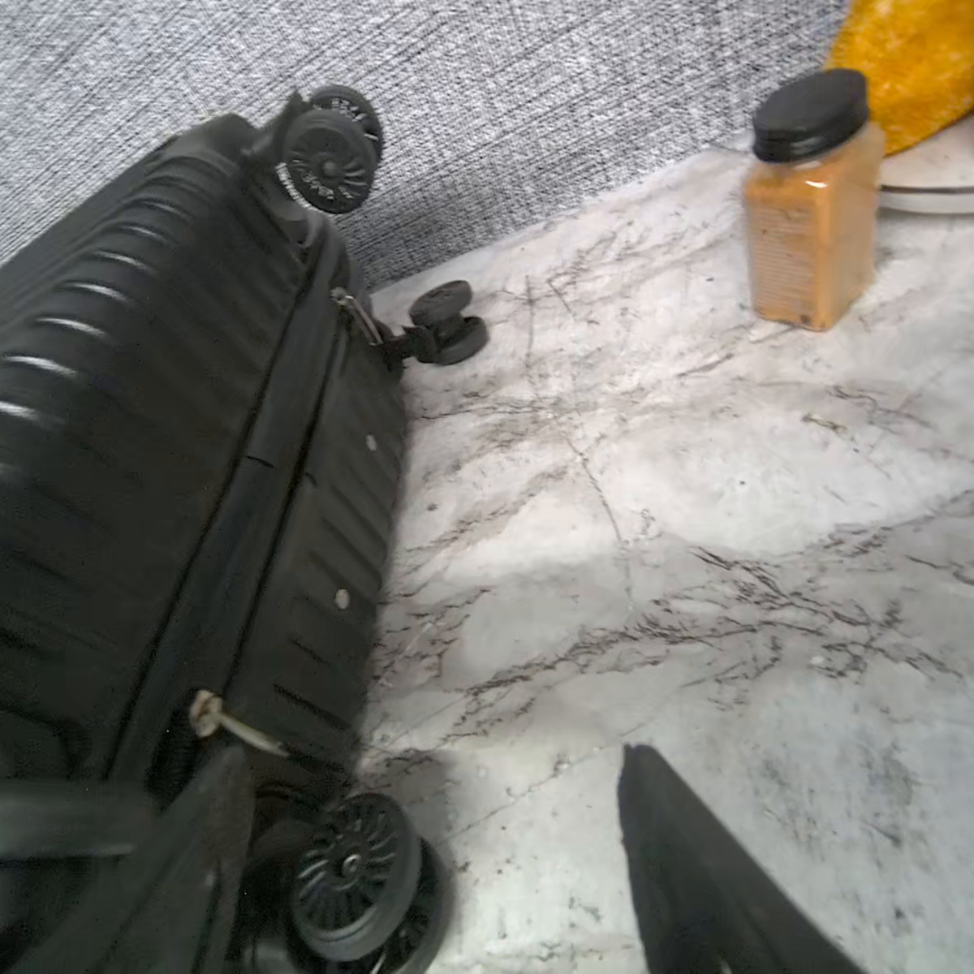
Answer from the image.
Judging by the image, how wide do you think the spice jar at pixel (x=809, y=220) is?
0.063 m

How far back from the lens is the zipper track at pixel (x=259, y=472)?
0.243 m

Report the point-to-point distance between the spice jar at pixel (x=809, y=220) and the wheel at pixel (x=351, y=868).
0.325 m

